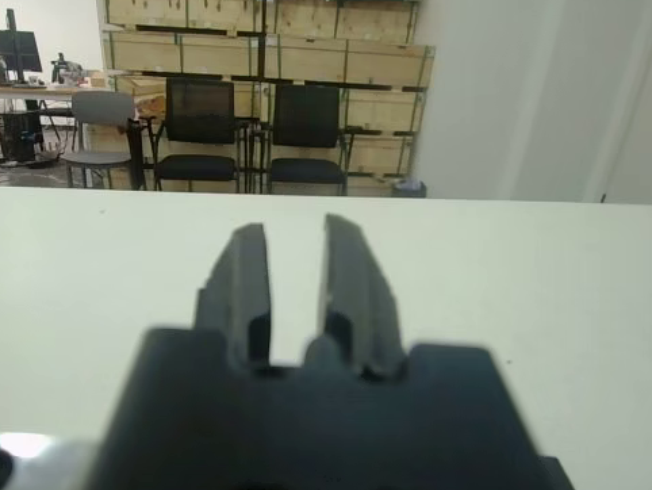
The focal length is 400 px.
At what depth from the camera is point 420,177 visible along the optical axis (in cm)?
291.6

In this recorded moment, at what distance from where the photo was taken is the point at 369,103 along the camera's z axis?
2.774 metres

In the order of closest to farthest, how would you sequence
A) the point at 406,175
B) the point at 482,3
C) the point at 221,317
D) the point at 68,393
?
the point at 221,317 → the point at 68,393 → the point at 482,3 → the point at 406,175

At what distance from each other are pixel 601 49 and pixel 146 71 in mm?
2594

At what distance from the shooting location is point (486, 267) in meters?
0.439

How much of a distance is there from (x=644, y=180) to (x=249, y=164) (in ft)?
6.833

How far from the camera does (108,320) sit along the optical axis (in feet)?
0.942

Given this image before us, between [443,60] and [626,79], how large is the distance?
3.155ft

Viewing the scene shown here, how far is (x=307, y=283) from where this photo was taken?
365 millimetres

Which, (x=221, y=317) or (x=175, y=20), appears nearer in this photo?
(x=221, y=317)

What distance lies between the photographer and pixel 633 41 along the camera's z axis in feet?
6.502

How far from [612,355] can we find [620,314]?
78mm

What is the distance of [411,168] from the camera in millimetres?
2982

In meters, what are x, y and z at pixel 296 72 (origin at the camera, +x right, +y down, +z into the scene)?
(-0.197, -1.144, 2.697)

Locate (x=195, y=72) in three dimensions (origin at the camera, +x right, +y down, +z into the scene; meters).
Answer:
(-0.883, -1.166, 2.686)

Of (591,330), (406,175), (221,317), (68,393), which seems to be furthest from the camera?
(406,175)

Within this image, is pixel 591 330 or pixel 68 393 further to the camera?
pixel 591 330

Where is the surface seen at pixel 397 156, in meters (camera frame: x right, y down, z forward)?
(0.505, -0.635, 2.957)

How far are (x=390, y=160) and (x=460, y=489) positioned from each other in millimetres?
3012

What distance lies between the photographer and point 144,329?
0.279 meters

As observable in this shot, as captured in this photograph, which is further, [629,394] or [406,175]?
[406,175]

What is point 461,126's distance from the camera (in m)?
2.582

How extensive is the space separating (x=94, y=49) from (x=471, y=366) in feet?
15.227
